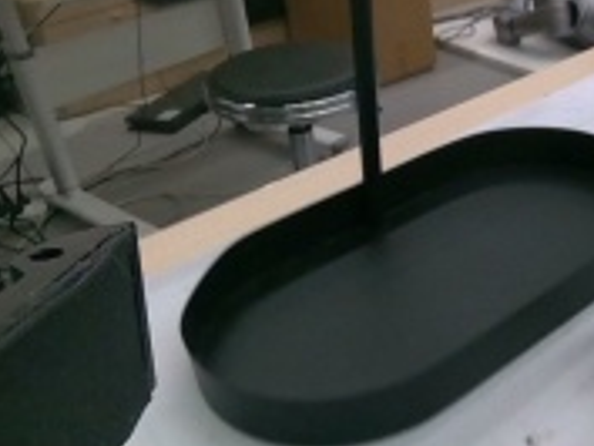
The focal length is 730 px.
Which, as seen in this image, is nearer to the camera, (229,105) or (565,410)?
(565,410)

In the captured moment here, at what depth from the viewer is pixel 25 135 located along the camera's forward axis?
96.90 inches

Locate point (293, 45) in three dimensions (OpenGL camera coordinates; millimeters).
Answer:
(-1, 347, -1439)

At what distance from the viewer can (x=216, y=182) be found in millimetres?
1994

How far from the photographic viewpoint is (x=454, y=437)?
30.5 cm

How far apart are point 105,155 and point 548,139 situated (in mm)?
1930

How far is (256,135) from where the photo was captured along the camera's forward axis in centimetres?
223.6

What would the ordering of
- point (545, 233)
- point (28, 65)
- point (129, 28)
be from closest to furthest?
point (545, 233) → point (28, 65) → point (129, 28)

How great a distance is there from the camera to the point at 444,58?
7.920ft

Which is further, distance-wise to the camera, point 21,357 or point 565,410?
point 565,410

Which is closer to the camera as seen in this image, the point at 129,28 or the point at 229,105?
the point at 229,105

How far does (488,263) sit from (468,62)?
206.5 cm

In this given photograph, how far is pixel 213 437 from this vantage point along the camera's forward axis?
33.4 cm

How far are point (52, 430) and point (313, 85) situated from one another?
1.170 meters

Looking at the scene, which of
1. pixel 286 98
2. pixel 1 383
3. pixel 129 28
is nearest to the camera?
pixel 1 383

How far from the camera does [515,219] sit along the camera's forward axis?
1.442 ft

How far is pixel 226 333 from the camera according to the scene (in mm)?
391

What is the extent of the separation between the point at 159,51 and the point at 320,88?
3.101 feet

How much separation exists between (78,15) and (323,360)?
227.2 cm

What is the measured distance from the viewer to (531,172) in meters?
0.482

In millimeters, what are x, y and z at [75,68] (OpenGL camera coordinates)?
(-530, 380, -1898)

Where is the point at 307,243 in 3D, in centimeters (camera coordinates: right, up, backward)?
(0.8, -1.2, -43.8)
